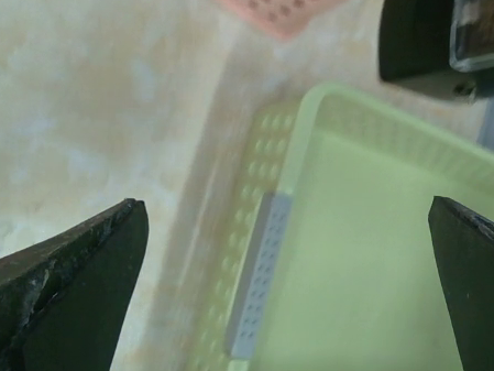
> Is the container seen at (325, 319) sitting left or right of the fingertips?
Compared with the jaws, the container seen at (325, 319) is off to the right.
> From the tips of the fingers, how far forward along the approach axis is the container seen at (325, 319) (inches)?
Only counting the approach direction, the container seen at (325, 319) is forward of the fingertip plane by 1.7 inches.
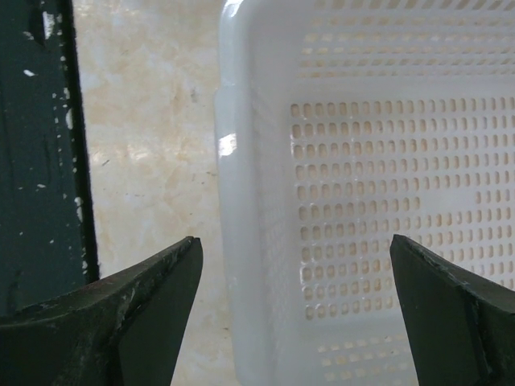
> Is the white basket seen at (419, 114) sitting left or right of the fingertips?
Compared with the jaws, the white basket is off to the right.
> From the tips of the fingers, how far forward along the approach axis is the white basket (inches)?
Only counting the approach direction, the white basket is forward of the fingertip plane by 6.2 inches.
